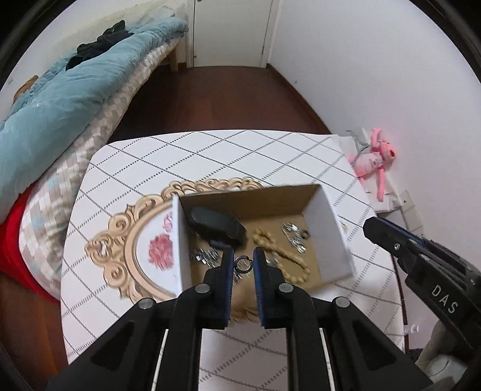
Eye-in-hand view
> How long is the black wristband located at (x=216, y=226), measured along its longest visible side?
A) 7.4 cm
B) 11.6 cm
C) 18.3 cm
A
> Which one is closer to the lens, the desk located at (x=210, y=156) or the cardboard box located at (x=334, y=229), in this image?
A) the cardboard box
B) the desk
A
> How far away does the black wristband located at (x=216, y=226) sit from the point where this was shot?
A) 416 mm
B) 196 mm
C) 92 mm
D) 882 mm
B
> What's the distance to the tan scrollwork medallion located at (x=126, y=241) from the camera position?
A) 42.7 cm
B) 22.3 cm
B
